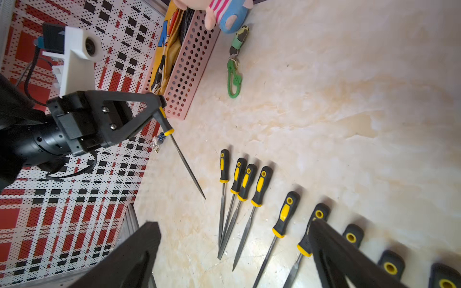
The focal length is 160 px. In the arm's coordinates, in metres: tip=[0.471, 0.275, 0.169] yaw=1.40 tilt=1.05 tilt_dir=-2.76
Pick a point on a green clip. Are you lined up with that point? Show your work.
Green clip: at (231, 63)
Spot straight below the gripper: (312, 221)
Error right in the picture: about -0.122 m
Error up in the picture: about 0.300 m
Picture right, in the arm's axes = (cos(yaw), sin(yaw)) = (cos(1.40), sin(1.40)) = (0.170, 0.985)
Picture up, in the arm's axes = (-sin(yaw), cos(yaw)) = (-0.985, 0.170)
Move = error right * picture right + error up * picture up = -0.122 * (0.170, 0.985) + 0.300 * (-0.985, 0.170) = (-0.316, -0.069) m
Goal = tip + move = (0.471, 0.275) + (-0.316, -0.069) = (0.155, 0.206) m
Distance to move = sqrt((-0.316)^2 + (-0.069)^2) = 0.323 m
Lined up (within 0.02 m)? 0.323 >= 0.02, so no
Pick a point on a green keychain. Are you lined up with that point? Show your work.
Green keychain: at (240, 35)
Spot straight below the gripper: (312, 221)
Error right in the picture: about -0.082 m
Error up in the picture: about 0.336 m
Picture right, in the arm's axes = (cos(yaw), sin(yaw)) = (cos(1.40), sin(1.40)) = (0.170, 0.985)
Picture up, in the arm's axes = (-sin(yaw), cos(yaw)) = (-0.985, 0.170)
Move = error right * picture right + error up * picture up = -0.082 * (0.170, 0.985) + 0.336 * (-0.985, 0.170) = (-0.345, -0.024) m
Goal = tip + move = (0.471, 0.275) + (-0.345, -0.024) = (0.126, 0.251) m
Distance to move = sqrt((-0.345)^2 + (-0.024)^2) = 0.346 m
Lined up (within 0.02 m)? 0.346 >= 0.02, so no
